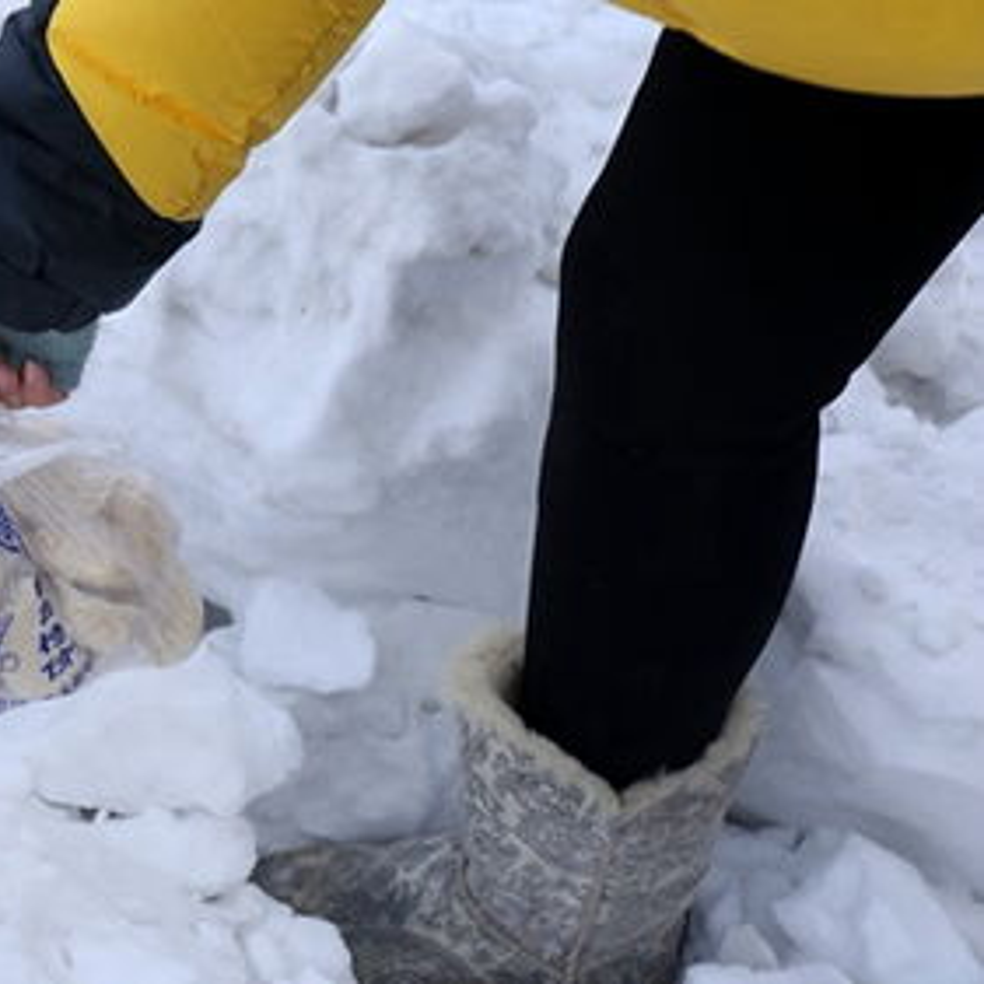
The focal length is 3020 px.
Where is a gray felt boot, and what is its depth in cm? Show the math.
Pixel: (527, 859)
Endpoints: (278, 898), (726, 807)
Span in pixels = sqrt((726 - 278)^2 + (898 - 807)^2) = 457 px
True span ≈ 23.2 cm
Distance from the camera = focal length * true span / span in pixels = 3020 * 23.2 / 457 = 153.3 cm
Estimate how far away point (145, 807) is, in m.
1.609
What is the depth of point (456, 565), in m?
1.723
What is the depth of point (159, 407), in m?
1.739
